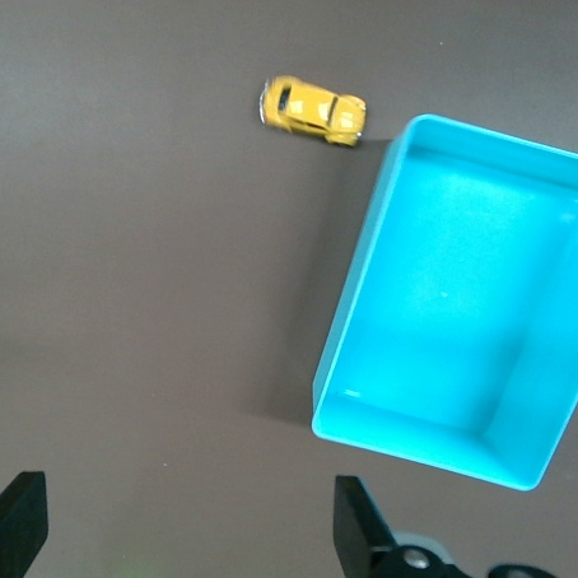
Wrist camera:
Input: How far is the yellow beetle car seen at (x=302, y=107) from where the fingertips are in cm?
Output: 44.0 cm
